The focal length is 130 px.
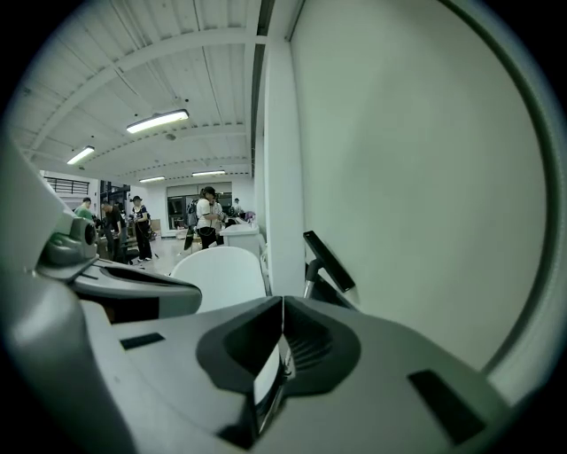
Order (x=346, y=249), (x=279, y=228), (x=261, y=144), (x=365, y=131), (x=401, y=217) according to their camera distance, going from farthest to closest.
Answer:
(x=261, y=144) > (x=279, y=228) > (x=346, y=249) > (x=365, y=131) > (x=401, y=217)

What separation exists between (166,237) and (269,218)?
24.005 ft

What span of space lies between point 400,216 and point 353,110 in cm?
32.1

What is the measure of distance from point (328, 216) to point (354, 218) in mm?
145

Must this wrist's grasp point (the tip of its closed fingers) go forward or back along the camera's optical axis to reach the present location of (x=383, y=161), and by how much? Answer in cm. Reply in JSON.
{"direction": "forward", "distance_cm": 13.1}

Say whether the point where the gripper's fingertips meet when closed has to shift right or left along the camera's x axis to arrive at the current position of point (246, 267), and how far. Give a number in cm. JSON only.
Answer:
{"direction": "left", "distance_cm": 32.7}

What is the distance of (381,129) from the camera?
22.0cm

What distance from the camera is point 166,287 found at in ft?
0.238

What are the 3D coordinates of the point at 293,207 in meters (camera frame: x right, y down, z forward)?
(0.048, -0.111, 0.728)

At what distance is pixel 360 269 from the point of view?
0.337m

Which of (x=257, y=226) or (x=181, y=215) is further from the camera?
(x=181, y=215)

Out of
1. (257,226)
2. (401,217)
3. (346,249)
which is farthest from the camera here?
(257,226)

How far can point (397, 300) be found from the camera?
0.215 meters

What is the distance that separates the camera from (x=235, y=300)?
1.085m

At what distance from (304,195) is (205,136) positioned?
3070 millimetres

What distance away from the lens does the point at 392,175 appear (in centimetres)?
22.3

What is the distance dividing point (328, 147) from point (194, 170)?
5577mm

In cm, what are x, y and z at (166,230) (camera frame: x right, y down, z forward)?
(-577.6, 14.0, 526.4)

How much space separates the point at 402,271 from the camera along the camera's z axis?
8.30 inches

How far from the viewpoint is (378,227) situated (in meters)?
0.273

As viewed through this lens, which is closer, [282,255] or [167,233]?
[282,255]

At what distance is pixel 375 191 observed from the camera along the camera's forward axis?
27.4 cm

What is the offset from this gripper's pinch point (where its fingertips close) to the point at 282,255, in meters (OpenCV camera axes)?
(-0.008, 0.103, 0.634)

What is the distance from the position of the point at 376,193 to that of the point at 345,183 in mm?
124

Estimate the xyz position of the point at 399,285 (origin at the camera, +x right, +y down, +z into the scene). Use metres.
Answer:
(0.237, 0.118, 0.216)

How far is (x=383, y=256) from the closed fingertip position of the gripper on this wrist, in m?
0.278

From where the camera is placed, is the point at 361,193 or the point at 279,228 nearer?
the point at 361,193
